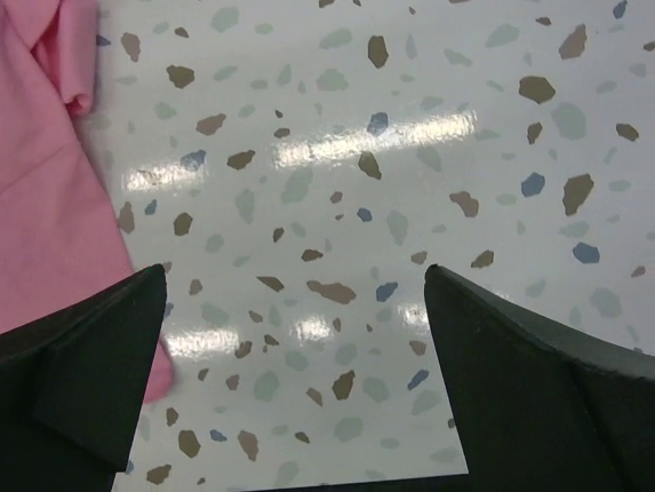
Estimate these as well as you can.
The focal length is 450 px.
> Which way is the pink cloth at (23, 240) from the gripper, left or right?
Left.
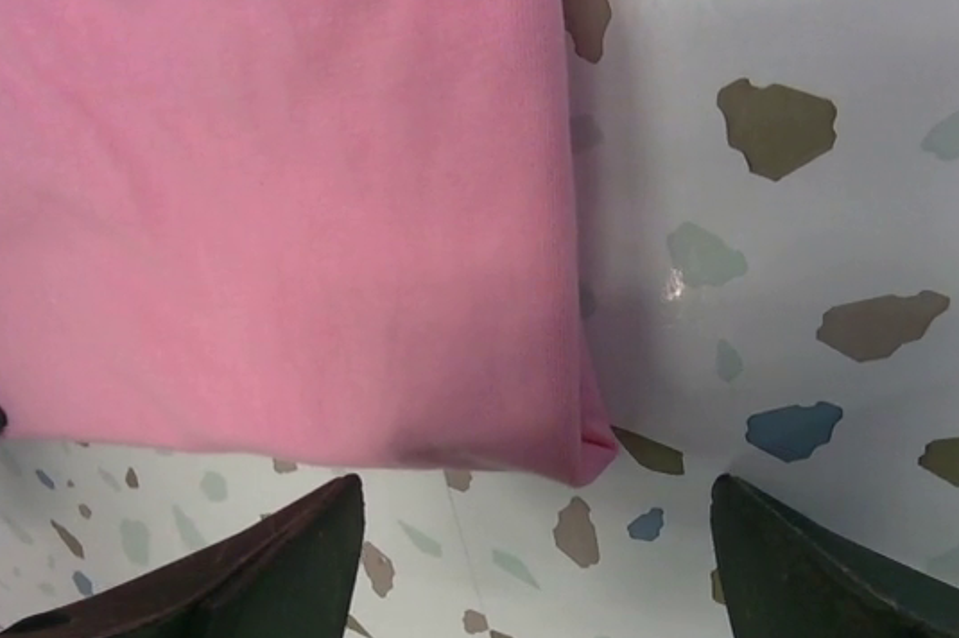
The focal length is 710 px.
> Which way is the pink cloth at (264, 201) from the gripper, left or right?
Left.
